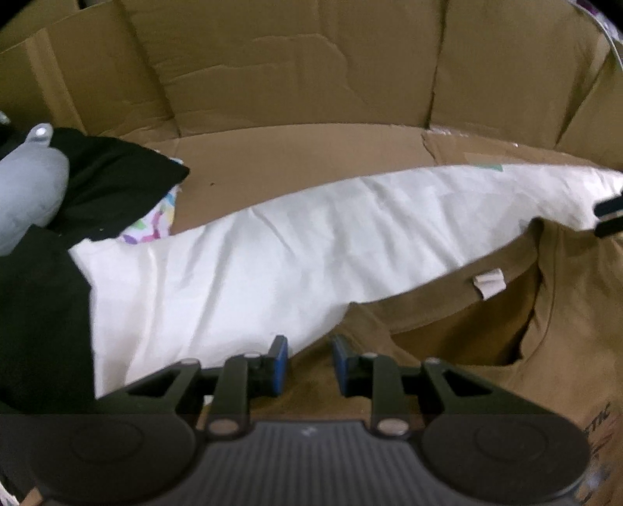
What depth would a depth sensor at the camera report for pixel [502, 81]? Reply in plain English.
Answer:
I'd say 20.7 cm.
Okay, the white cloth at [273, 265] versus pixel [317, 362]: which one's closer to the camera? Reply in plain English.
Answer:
The closer one is pixel [317, 362].
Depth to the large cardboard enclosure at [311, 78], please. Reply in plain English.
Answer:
I'd estimate 24.2 cm.
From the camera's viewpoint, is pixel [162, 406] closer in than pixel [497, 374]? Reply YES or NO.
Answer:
YES
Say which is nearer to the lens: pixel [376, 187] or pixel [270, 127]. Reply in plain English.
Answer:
That would be pixel [376, 187].
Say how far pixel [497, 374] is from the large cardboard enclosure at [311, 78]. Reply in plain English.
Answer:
It comes to 28.9 cm.
